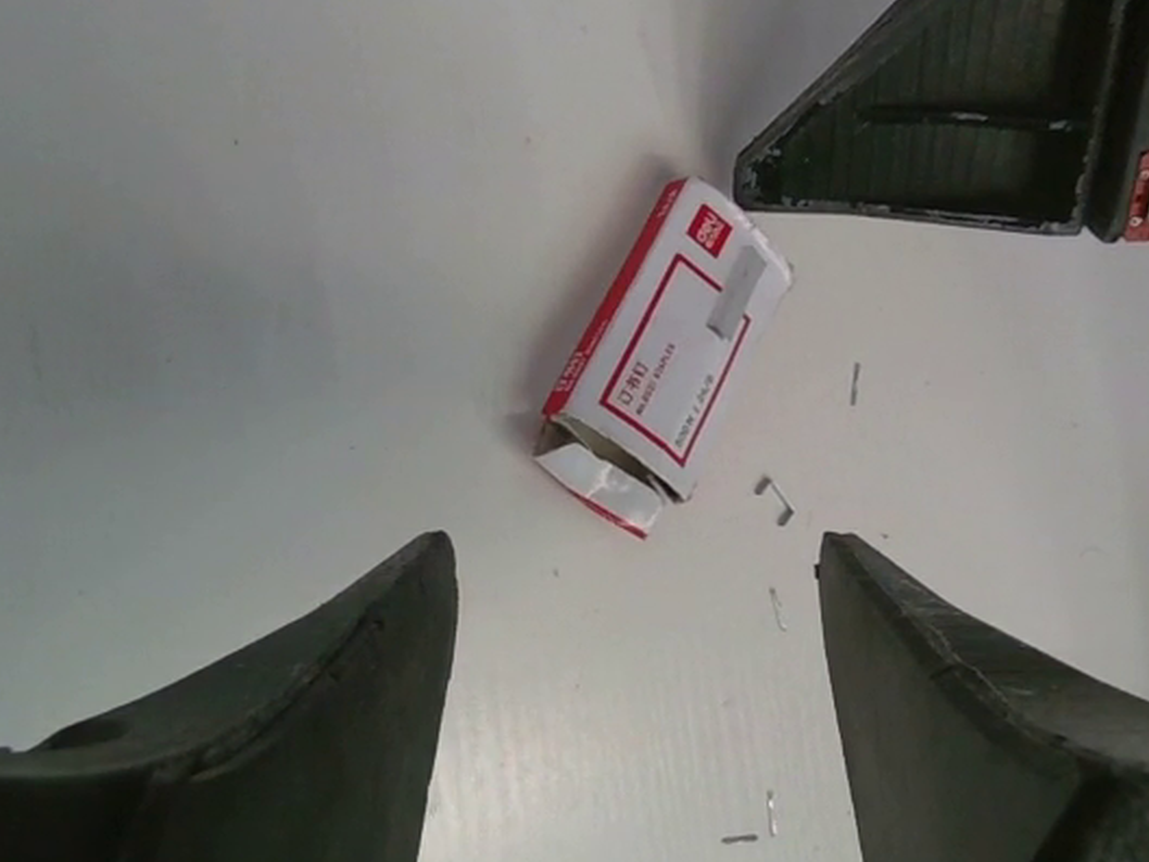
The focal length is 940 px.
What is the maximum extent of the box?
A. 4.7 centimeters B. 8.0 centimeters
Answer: B. 8.0 centimeters
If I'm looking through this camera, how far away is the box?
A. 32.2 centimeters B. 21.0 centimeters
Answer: B. 21.0 centimeters
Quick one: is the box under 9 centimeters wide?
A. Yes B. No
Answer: A. Yes
